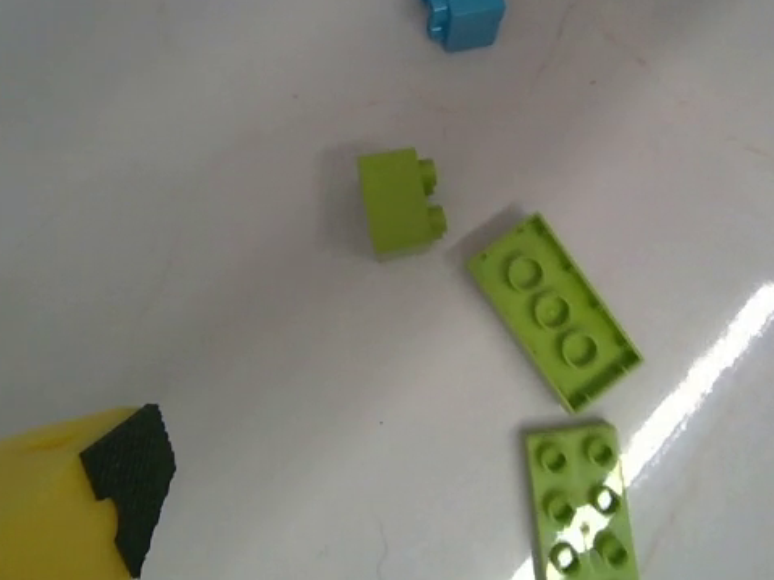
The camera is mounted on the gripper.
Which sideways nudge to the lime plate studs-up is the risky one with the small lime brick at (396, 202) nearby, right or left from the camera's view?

left

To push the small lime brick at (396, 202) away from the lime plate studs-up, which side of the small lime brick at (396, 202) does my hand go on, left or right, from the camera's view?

right

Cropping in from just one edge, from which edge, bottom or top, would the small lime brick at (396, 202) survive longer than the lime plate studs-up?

bottom

